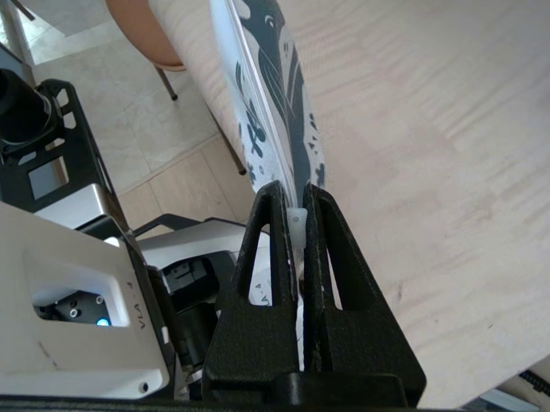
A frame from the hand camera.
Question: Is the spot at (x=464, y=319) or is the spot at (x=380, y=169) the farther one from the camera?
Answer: That's the spot at (x=380, y=169).

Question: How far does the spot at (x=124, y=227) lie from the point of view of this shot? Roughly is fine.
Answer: The depth is 20 inches.

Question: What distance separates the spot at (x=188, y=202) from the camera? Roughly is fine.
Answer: 47 inches.

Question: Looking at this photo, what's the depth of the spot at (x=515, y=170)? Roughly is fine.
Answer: Approximately 10 inches.

